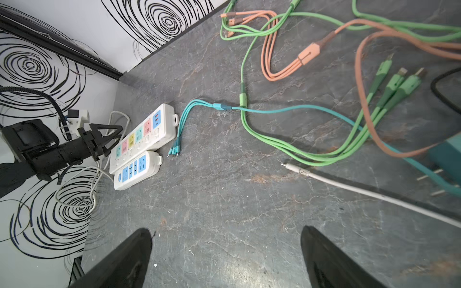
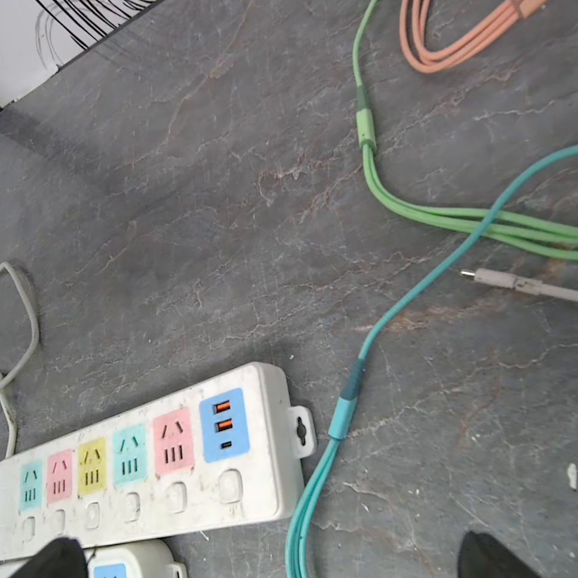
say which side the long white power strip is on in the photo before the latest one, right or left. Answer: left
